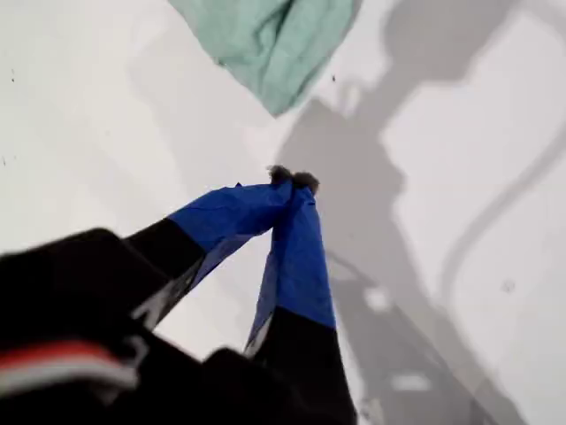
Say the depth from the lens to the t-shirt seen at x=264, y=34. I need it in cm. I'd estimate 23.3 cm.
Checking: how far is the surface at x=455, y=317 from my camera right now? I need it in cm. The surface at x=455, y=317 sits about 22.7 cm away.
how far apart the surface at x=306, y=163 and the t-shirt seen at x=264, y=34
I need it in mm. It's about 73 mm.
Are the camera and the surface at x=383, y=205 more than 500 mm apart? nope
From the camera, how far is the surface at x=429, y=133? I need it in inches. Close to 8.5 in.
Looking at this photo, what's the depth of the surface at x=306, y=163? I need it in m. That's 0.253 m.
